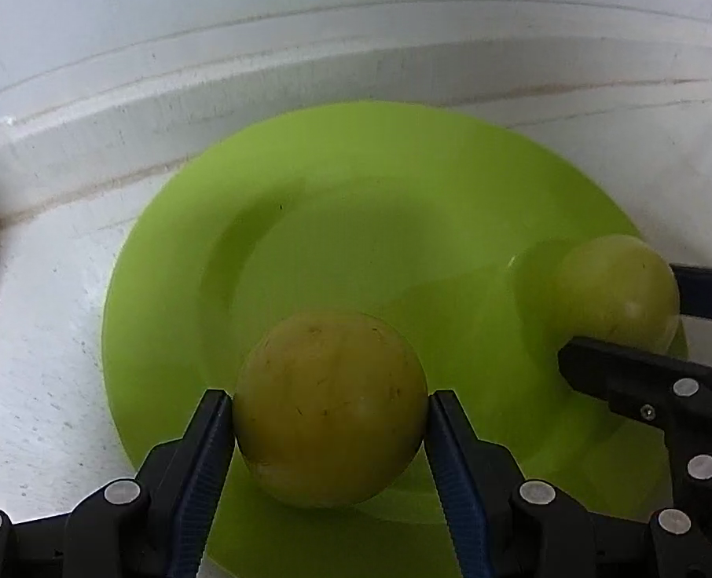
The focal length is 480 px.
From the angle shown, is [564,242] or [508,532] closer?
[508,532]

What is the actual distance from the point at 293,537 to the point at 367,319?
0.210ft

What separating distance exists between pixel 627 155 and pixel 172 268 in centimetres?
26.8

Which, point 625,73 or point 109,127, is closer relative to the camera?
point 109,127

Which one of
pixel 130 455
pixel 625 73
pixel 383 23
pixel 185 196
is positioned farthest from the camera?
pixel 625 73

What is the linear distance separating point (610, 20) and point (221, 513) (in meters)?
0.373

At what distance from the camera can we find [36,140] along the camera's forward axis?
175 millimetres

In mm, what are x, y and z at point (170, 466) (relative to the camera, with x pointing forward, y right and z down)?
(82, -34, 34)

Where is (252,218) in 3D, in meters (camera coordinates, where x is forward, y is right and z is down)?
(0.190, -0.042, -0.028)

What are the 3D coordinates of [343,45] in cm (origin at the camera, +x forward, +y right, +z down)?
(21.5, -0.5, -11.9)

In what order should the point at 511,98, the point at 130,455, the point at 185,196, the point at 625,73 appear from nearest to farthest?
the point at 130,455 → the point at 185,196 → the point at 511,98 → the point at 625,73

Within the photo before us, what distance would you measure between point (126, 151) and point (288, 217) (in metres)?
0.087

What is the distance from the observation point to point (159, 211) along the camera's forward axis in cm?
17.6

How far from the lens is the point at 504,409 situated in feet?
0.518

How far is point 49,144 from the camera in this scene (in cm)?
18.0

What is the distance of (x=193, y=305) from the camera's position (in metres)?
0.162

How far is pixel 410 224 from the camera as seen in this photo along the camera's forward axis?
0.662 feet

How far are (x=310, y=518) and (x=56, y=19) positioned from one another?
0.691 feet

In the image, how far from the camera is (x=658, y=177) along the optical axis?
254 millimetres

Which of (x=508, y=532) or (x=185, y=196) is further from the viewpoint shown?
(x=185, y=196)

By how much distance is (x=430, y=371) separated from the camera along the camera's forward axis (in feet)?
0.540

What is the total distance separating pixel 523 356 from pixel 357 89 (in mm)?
155

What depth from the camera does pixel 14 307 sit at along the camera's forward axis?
169mm
